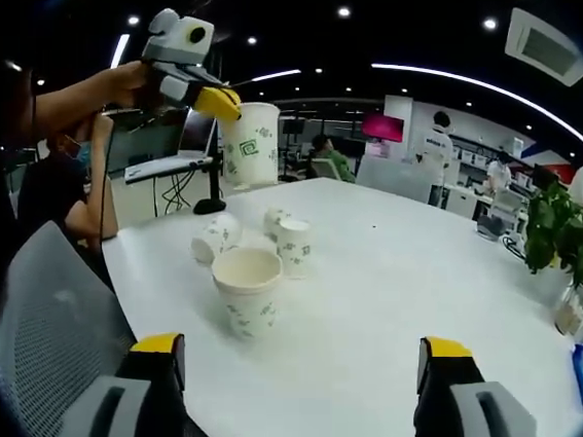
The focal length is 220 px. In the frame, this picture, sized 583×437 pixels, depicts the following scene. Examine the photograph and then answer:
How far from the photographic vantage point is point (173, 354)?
0.072 m

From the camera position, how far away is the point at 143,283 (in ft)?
0.959

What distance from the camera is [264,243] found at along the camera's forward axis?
463 millimetres

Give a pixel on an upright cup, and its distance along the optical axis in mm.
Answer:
(246,292), 189 mm

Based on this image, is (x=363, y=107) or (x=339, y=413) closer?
(x=339, y=413)

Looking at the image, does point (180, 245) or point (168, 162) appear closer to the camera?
point (180, 245)

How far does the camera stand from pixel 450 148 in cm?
176.1

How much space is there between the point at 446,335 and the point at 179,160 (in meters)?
0.778

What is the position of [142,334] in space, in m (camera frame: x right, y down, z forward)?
(-0.193, 0.143, 0.198)

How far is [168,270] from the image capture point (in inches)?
13.19

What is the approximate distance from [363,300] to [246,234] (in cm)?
30.2

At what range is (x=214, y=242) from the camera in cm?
36.2

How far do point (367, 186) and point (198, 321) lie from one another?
1.148 meters

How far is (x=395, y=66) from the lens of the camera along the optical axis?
8.491 ft

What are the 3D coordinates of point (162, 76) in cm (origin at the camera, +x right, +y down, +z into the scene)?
(-14.4, -16.0, 17.0)

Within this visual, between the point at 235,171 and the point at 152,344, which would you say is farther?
the point at 235,171

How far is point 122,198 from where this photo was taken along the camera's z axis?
2938 millimetres

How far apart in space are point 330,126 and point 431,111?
2.538m
